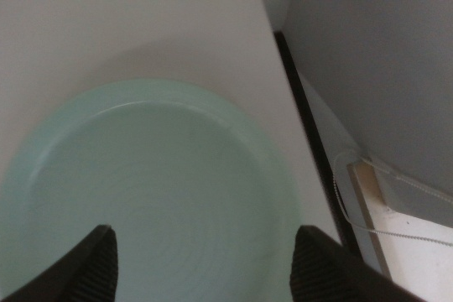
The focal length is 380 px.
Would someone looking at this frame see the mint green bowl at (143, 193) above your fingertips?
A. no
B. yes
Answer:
B
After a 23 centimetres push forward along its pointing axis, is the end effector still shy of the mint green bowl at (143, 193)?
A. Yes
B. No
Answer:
B
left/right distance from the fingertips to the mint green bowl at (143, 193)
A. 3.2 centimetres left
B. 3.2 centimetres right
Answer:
A
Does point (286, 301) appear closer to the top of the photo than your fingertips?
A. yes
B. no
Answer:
B
